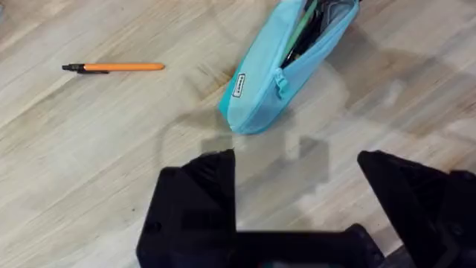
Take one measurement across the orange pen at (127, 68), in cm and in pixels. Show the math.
Actual size ≈ 14.5 cm
Edge pixels: (62, 68), (163, 68)
Size in the image = 163 − 62 = 101 px
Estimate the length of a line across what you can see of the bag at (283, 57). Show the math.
Actual size ≈ 8.6 cm
Edge pixels: (256, 38), (310, 76)
Size in the image = √((310 − 256)² + (76 − 38)²) = 66 px
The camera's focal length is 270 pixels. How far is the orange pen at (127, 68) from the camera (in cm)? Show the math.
Distance = focal length × actual size ÷ size in the image = 270 × 14.5 ÷ 101 = 38.8 cm
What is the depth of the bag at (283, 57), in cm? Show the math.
Distance = focal length × actual size ÷ size in the image = 270 × 8.6 ÷ 66 = 35.2 cm
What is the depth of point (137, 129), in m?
0.40
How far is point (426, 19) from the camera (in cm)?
41.4
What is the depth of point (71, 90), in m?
0.40
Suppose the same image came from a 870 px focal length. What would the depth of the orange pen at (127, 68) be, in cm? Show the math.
Distance = focal length × actual size ÷ size in the image = 870 × 14.5 ÷ 101 = 124.9 cm
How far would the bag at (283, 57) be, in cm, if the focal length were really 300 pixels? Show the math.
Distance = focal length × actual size ÷ size in the image = 300 × 8.6 ÷ 66 = 39.1 cm
